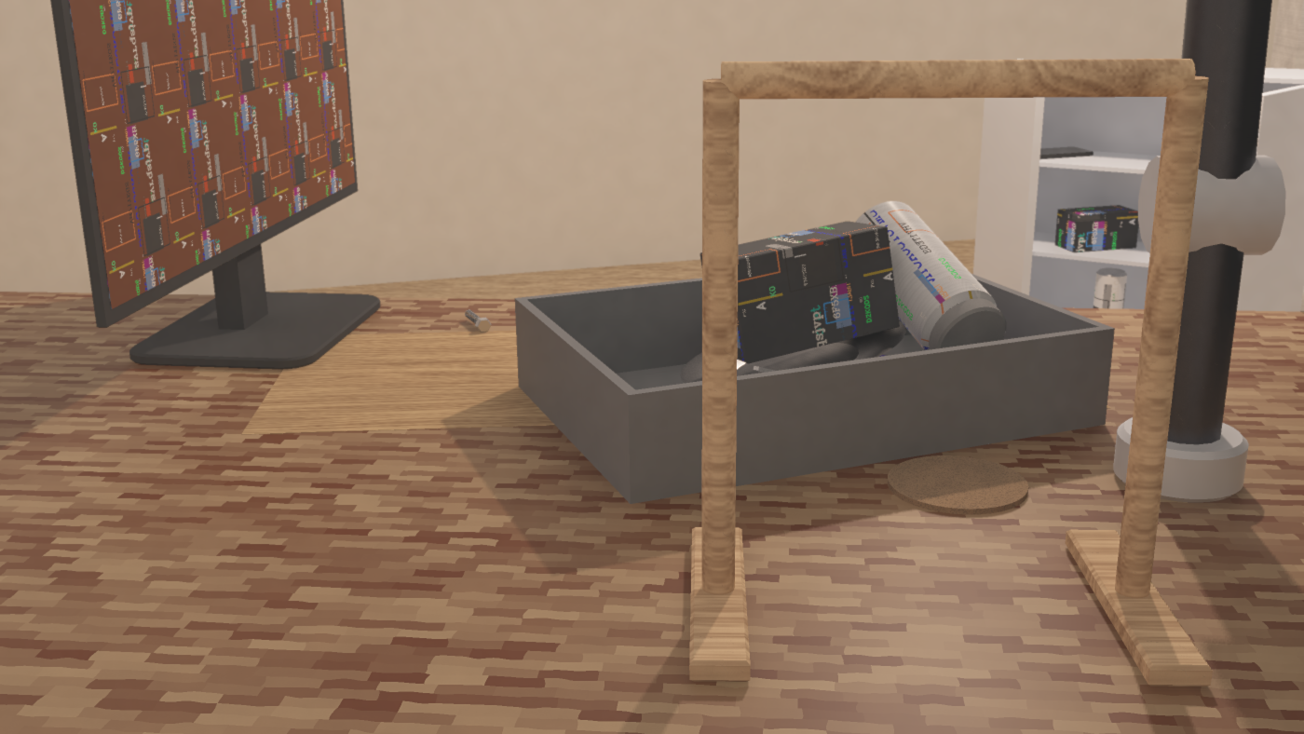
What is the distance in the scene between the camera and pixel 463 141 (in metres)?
4.263

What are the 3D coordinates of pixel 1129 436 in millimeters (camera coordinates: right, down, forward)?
(315, 46, 892)

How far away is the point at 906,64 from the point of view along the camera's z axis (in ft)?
2.123

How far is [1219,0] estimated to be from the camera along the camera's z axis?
80.0cm

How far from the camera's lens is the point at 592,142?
4376 millimetres

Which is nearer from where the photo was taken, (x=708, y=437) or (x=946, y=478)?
(x=708, y=437)

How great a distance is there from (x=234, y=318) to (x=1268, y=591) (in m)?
0.890

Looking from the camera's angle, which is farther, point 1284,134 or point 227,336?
point 1284,134

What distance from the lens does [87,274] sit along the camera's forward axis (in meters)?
4.077

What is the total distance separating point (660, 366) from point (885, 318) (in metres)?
0.206

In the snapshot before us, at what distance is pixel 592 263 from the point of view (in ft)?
14.751

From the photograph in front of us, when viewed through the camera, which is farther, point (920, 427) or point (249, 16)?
point (249, 16)

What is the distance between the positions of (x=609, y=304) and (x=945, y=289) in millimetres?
275

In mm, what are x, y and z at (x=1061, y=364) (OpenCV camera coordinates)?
(297, -2, 979)

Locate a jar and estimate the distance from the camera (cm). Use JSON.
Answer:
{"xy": [934, 284], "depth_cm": 100.9}

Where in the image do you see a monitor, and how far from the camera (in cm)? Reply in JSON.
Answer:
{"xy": [209, 166], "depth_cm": 113.8}

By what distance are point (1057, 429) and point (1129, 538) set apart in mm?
285

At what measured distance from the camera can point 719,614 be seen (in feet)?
2.335

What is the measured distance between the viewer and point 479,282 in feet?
14.176
